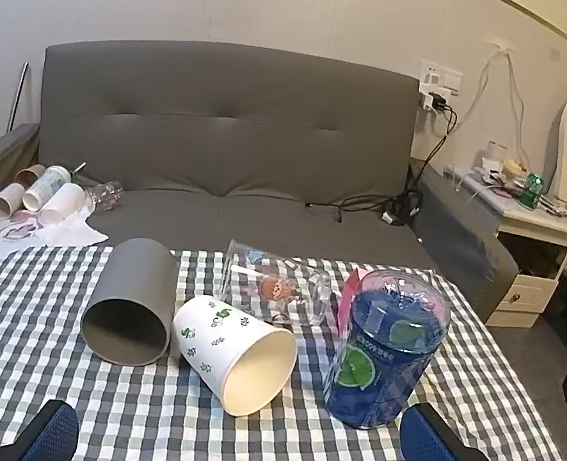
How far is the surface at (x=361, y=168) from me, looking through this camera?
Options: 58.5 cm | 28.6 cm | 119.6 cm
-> 119.6 cm
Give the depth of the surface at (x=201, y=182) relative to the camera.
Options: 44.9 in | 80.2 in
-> 44.9 in
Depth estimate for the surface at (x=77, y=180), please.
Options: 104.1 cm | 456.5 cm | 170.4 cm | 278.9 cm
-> 104.1 cm
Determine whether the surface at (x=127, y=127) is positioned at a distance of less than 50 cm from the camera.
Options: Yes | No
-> No
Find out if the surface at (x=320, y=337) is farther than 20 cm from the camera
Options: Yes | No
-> Yes
